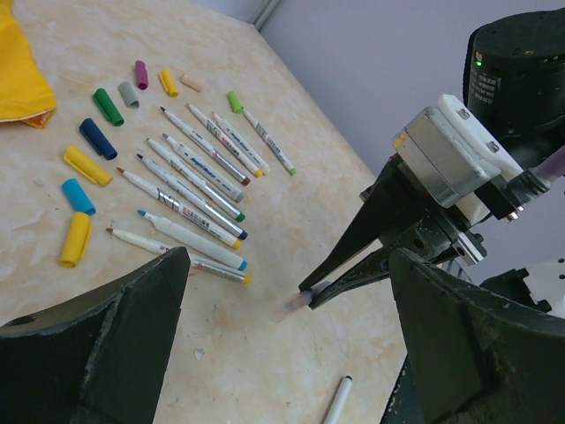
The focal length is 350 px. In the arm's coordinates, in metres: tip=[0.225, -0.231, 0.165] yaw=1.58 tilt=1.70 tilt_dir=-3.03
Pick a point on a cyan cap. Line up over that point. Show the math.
Cyan cap: at (79, 200)
Where the gripper would land: (153, 380)
Gap right in the picture ≈ -0.099 m
Gap up in the picture ≈ 0.101 m
Picture right, in the arm's axes = (cos(yaw), sin(yaw)) = (cos(1.58), sin(1.58)) = (-0.009, 1.000)
Picture up, in the arm's axes = (-sin(yaw), cos(yaw)) = (-1.000, -0.009)
Move = gap right × picture right + gap up × picture up = -0.099 × (-0.009, 1.000) + 0.101 × (-1.000, -0.009) = (-0.100, -0.100) m
Target = tip + move = (0.225, -0.231) + (-0.100, -0.100) = (0.125, -0.331) m
Distance to move = √((-0.100)² + (-0.100)²) = 0.141 m
Lined up already (within 0.02 m)? 0.141 ≥ 0.02, so no
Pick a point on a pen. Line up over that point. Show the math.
Pen: at (165, 225)
Where the gripper would land: (153, 380)
Gap right in the picture ≈ -0.033 m (measured parallel to the ground, though from here the point appears right of the landing spot)
Gap up in the picture ≈ 0.119 m
Picture right, in the arm's axes = (cos(yaw), sin(yaw)) = (cos(1.58), sin(1.58)) = (-0.009, 1.000)
Picture up, in the arm's axes = (-sin(yaw), cos(yaw)) = (-1.000, -0.009)
Move = gap right × picture right + gap up × picture up = -0.033 × (-0.009, 1.000) + 0.119 × (-1.000, -0.009) = (-0.119, -0.034) m
Target = tip + move = (0.225, -0.231) + (-0.119, -0.034) = (0.106, -0.265) m
Distance to move = √((-0.119)² + (-0.034)²) = 0.124 m
Lined up already (within 0.02 m)? 0.124 ≥ 0.02, so no
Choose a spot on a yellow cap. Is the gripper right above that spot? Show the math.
Yellow cap: at (79, 231)
Where the gripper would land: (153, 380)
Gap right in the picture ≈ -0.087 m
Gap up in the picture ≈ 0.075 m
Picture right, in the arm's axes = (cos(yaw), sin(yaw)) = (cos(1.58), sin(1.58)) = (-0.009, 1.000)
Picture up, in the arm's axes = (-sin(yaw), cos(yaw)) = (-1.000, -0.009)
Move = gap right × picture right + gap up × picture up = -0.087 × (-0.009, 1.000) + 0.075 × (-1.000, -0.009) = (-0.074, -0.088) m
Target = tip + move = (0.225, -0.231) + (-0.074, -0.088) = (0.151, -0.319) m
Distance to move = √((-0.074)² + (-0.088)²) = 0.115 m
Lined up (within 0.02 m)? 0.115 ≥ 0.02, so no
